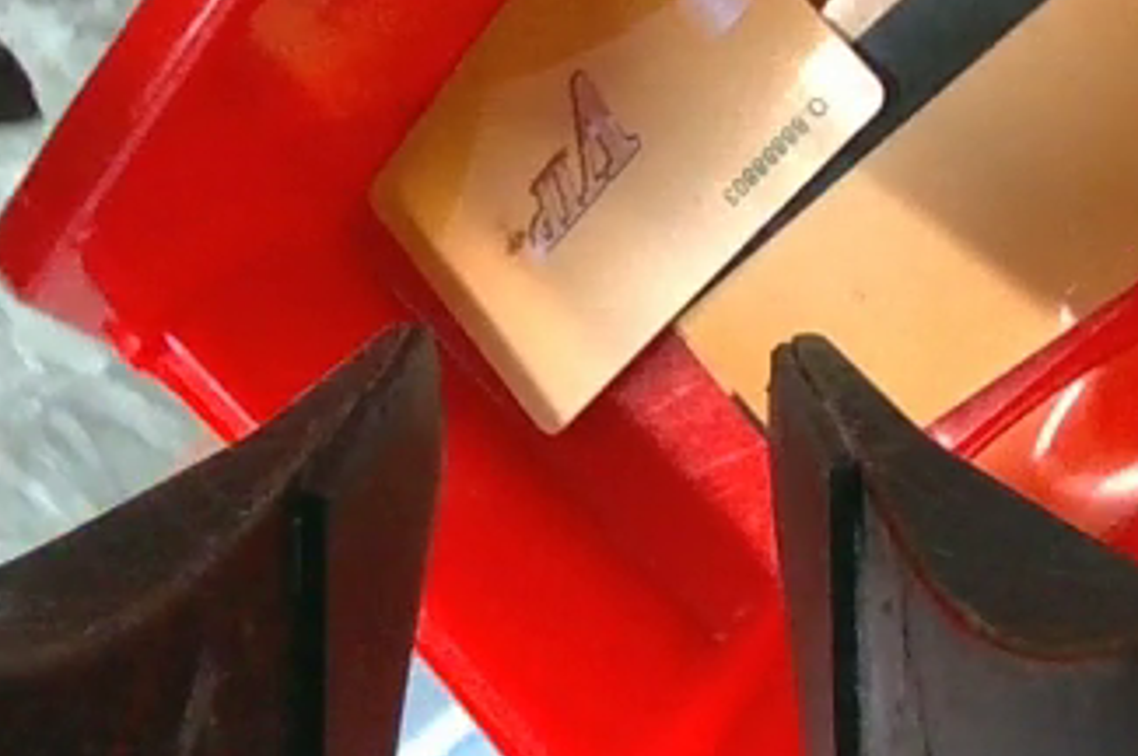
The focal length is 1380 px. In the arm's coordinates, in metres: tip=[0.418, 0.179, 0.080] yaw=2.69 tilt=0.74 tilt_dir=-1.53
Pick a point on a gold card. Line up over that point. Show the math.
Gold card: at (649, 99)
Going straight down, the gripper lands at: (783, 220)
Error right in the image ≈ -0.021 m
Error up in the image ≈ 0.016 m
Image right, in the arm's axes = (cos(yaw), sin(yaw)) = (cos(2.69), sin(2.69)) = (-0.900, 0.436)
Image up, in the arm's axes = (-sin(yaw), cos(yaw)) = (-0.436, -0.900)
Move = error right × image right + error up × image up = -0.021 × (-0.900, 0.436) + 0.016 × (-0.436, -0.900) = (0.012, -0.024) m
Goal = tip + move = (0.418, 0.179) + (0.012, -0.024) = (0.430, 0.155) m
Length of the move = √(0.012² + (-0.024)²) = 0.027 m
Lined up before the move (within 0.02 m)? 0.027 ≥ 0.02, so no
